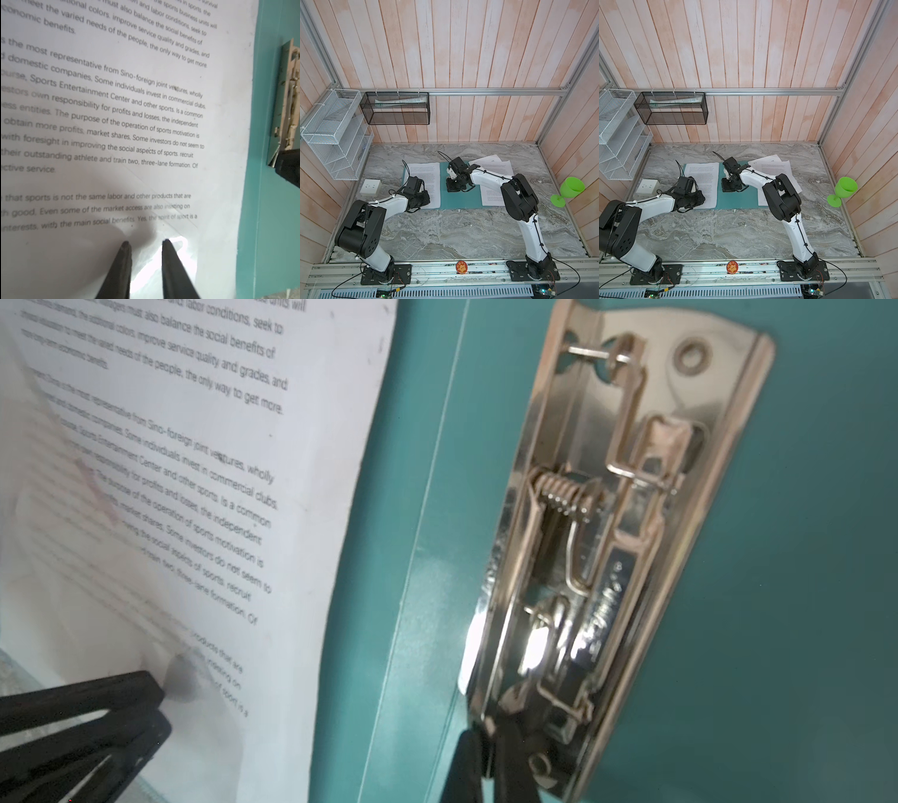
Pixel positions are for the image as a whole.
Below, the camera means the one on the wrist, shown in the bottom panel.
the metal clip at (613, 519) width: 0.036 meters
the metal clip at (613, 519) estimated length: 0.087 meters
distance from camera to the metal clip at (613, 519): 0.073 meters
